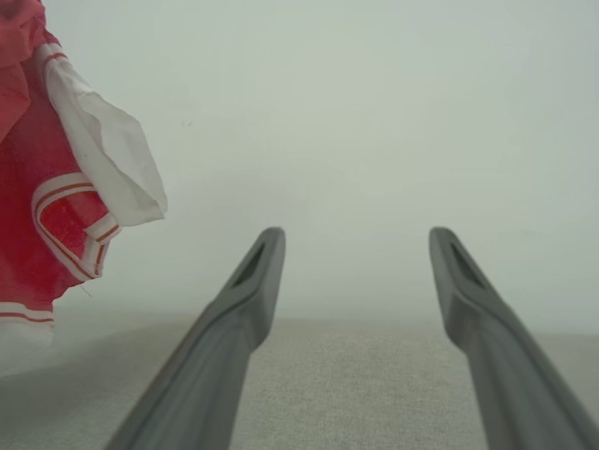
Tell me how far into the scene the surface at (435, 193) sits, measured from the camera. ~53.7cm
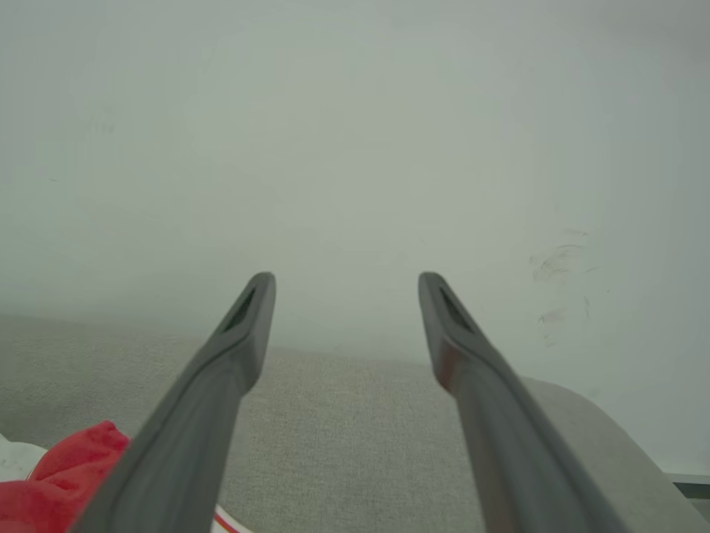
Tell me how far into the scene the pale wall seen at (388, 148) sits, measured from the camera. ~54.3cm
